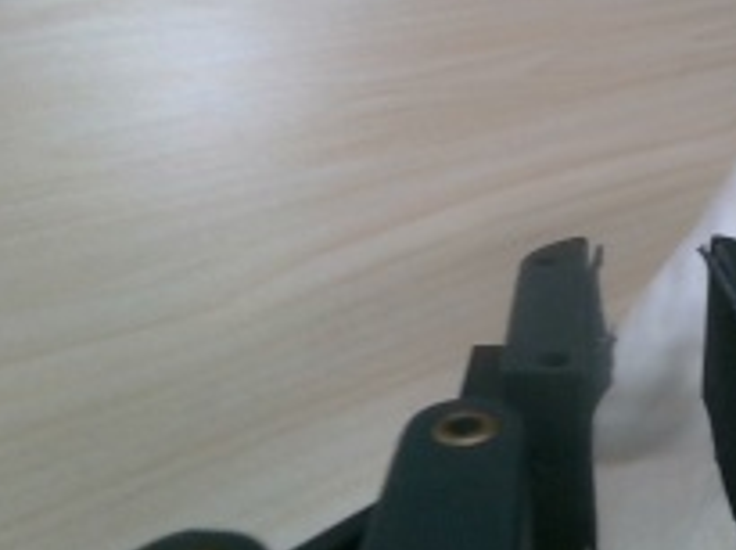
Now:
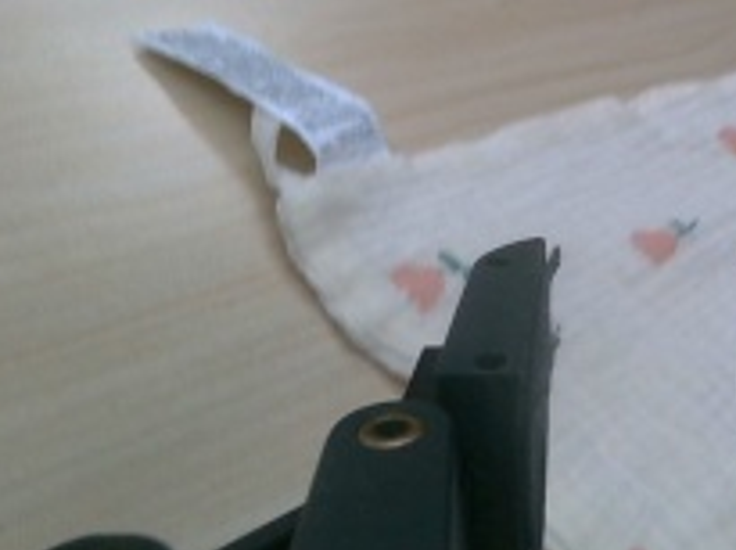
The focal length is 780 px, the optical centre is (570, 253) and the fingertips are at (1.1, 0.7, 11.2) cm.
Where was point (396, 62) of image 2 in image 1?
[423, 144]
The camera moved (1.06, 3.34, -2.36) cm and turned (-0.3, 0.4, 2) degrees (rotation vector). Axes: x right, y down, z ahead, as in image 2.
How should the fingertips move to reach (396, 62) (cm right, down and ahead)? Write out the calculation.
Match in image 1: (423, 144)
Lens distortion: small
With the camera's turn undone = (423, 144) rotated by (0.3, -0.4, -2) degrees = (413, 145)
Parallax in y = 145 - 62 = 83 px
Pixels from centre = 145 - 253 = -108 px
Depth = (focal length * move down - pixels from centre * move ahead) / parallax = (780 * 3.34 - (-108) * (-2.36)) / 83 = (2605.2 - 254.88) / 83 = 2350.32 / 83 = 28.3 cm
Right of the camera = (x - centre x) * depth / focal length = (396 - 570) * 28.3 / 780 = -6.3 cm
Down from the camera = (y - centre y) * depth / focal length = (62 - 253) * 28.3 / 780 = -6.9 cm
From the fingertips = (right, down, depth) - fingertips = (-6.3, -6.9, 28.3) - (1.1, 0.7, 11.2) = (-7.4, -7.6, 17.1) cm
Is that point where the fingertips would close? no
